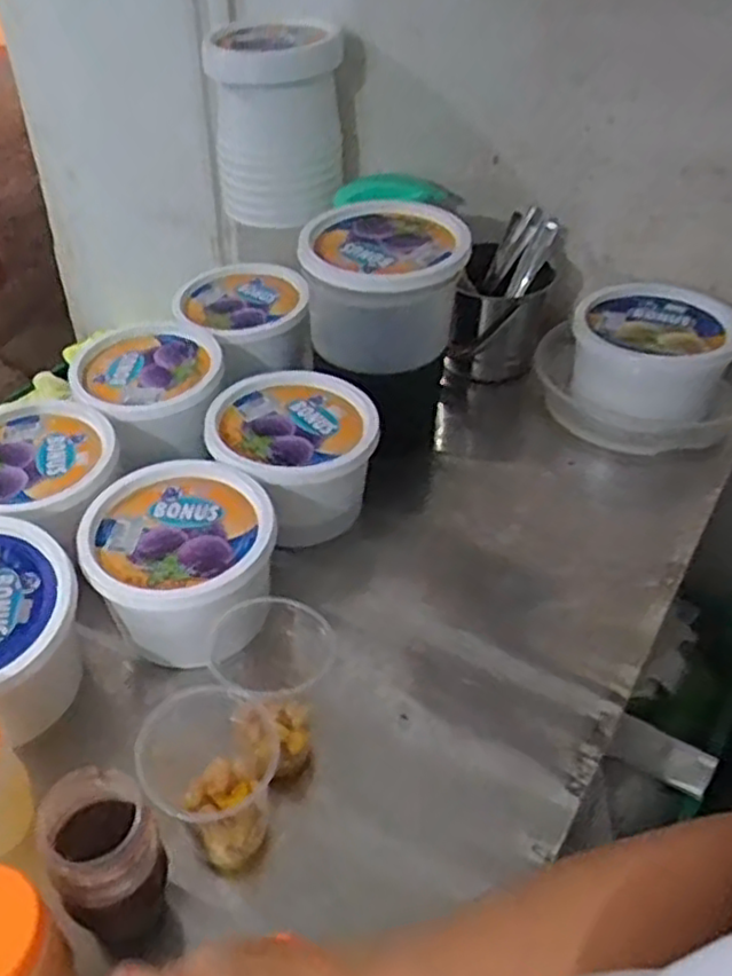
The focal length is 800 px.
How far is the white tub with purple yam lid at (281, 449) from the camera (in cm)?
84.0
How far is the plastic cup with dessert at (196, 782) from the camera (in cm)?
56.4
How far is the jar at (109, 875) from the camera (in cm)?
53.6
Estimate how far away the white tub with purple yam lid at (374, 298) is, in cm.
87.8
